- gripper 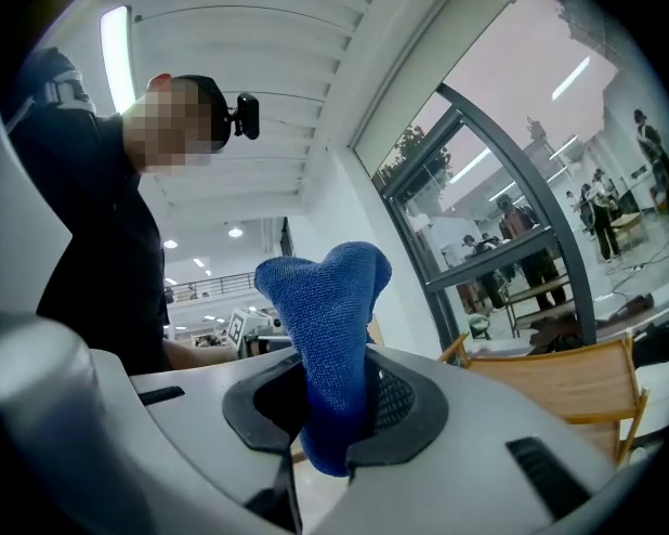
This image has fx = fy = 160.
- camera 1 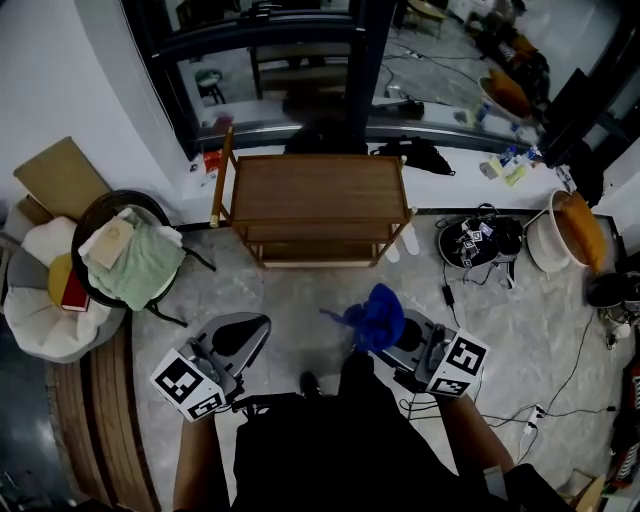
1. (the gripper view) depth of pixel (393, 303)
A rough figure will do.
about 109cm
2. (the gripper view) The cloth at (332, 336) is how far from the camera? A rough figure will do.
about 8cm
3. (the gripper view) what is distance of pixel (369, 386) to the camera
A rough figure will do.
about 8cm
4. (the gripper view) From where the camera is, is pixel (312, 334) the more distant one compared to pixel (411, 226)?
no
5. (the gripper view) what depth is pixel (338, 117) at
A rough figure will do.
about 120cm
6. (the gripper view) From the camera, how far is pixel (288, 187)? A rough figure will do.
about 222cm
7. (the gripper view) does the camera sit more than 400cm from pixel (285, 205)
no
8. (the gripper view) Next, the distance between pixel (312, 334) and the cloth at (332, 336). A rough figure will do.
about 1cm
